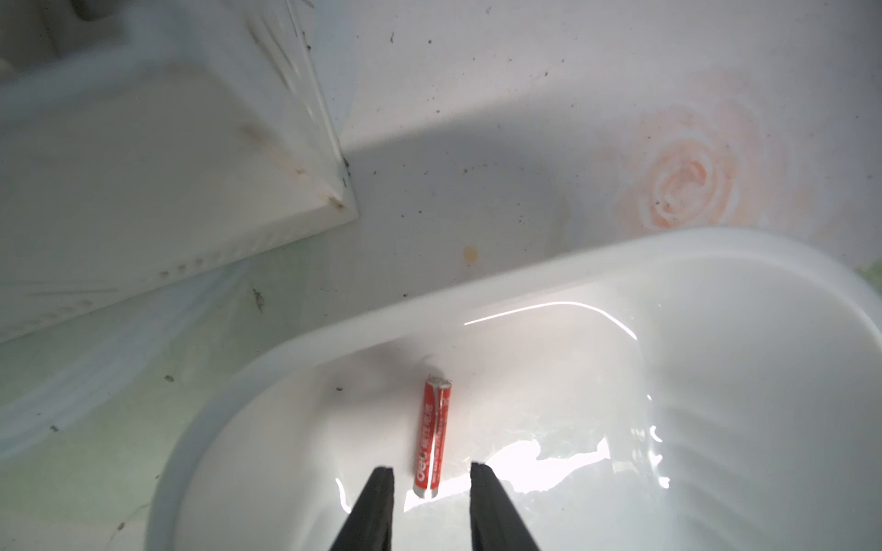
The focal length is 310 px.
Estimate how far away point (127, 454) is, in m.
0.122
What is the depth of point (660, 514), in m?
0.127
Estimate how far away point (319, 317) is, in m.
0.117
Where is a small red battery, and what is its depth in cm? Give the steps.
Pixel: (436, 393)
Edges: (424, 498), (438, 377)
Apparent size = sqrt((438 - 424)^2 + (498 - 377)^2) = 122 px
Physical size ≈ 4.6 cm
Distance = focal length * physical size / apparent size = 310 * 4.6 / 122 = 11.7 cm
